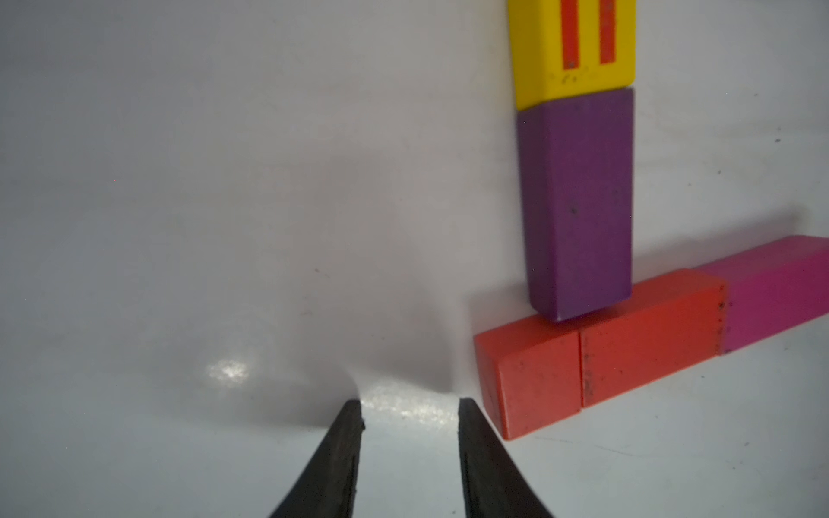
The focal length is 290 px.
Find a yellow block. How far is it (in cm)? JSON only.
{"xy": [597, 24], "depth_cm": 7.2}
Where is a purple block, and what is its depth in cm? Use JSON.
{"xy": [577, 132], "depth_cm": 7.6}
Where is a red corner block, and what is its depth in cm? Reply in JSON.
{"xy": [528, 353], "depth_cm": 8.8}
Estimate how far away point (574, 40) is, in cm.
7.2
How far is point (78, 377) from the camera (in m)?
0.077
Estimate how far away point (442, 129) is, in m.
0.082
